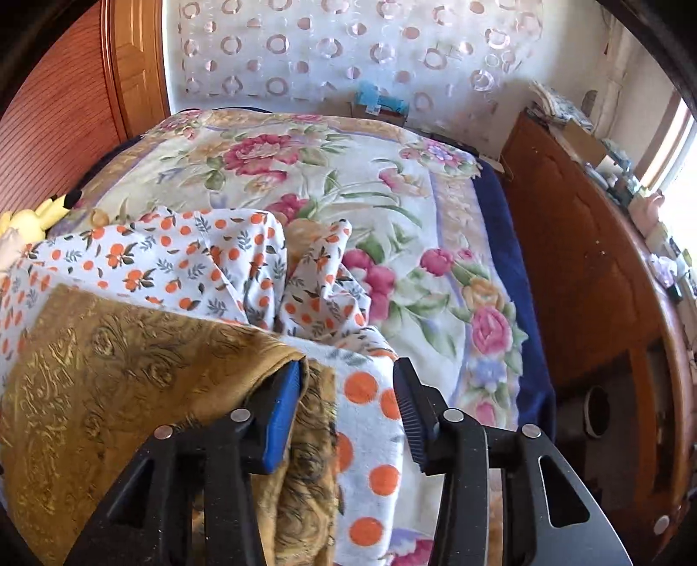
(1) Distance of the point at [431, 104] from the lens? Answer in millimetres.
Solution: 1235
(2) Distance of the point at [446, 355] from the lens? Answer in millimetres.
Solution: 461
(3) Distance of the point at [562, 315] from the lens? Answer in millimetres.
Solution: 892
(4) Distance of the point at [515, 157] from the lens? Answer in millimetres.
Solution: 1254
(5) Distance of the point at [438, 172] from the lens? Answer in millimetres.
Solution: 785
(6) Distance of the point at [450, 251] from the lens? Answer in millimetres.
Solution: 590
